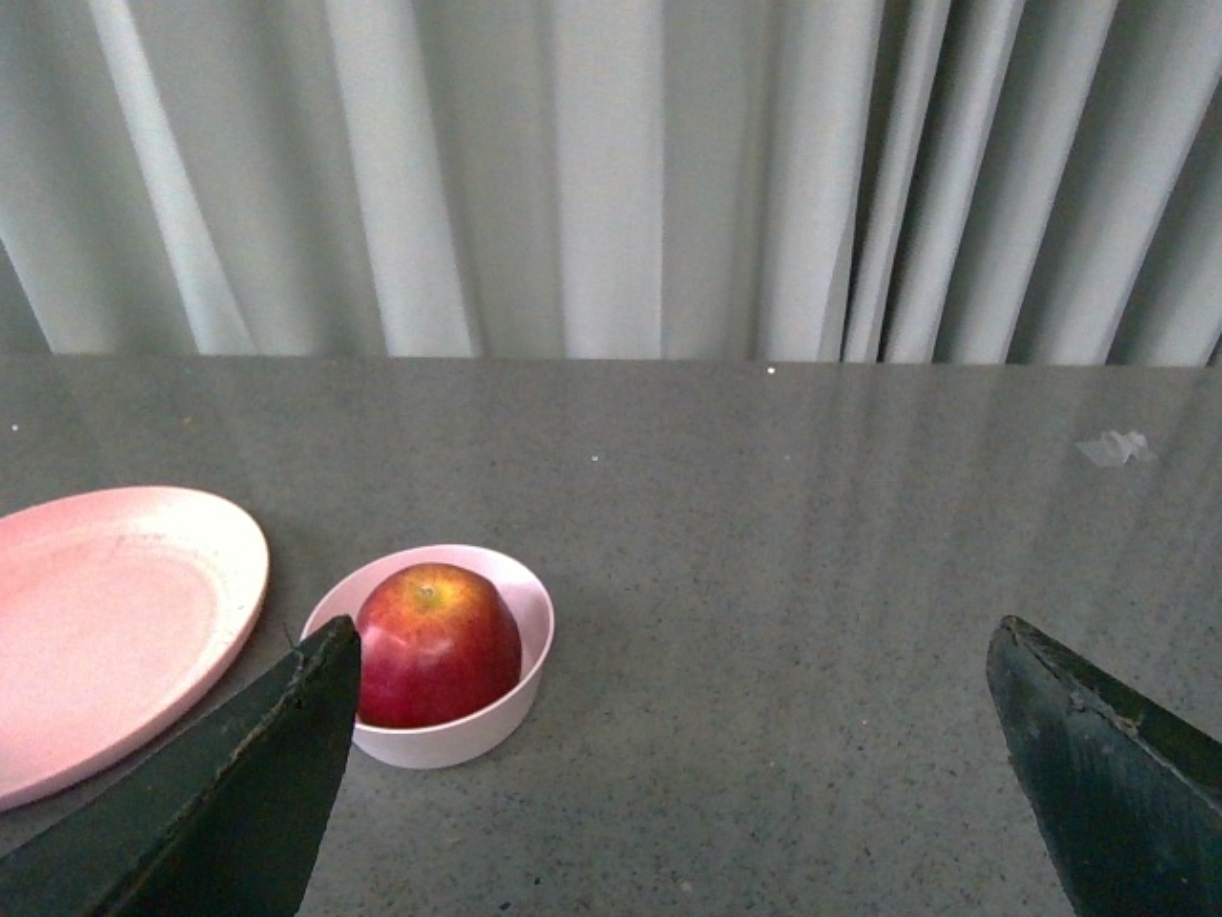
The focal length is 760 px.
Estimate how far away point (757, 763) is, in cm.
35.5
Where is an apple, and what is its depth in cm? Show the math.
Position in the image: (434, 625)
Edges: (435, 562), (442, 722)
Apparent size = sqrt((442 - 435)**2 + (722 - 562)**2) = 160 px
Physical size ~ 7.2 cm
Distance from the camera = focal length * physical size / apparent size = 760 * 7.2 / 160 = 34.2 cm
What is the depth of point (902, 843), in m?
0.32
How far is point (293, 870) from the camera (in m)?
0.08
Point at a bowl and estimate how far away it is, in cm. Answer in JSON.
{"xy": [451, 744], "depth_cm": 32.7}
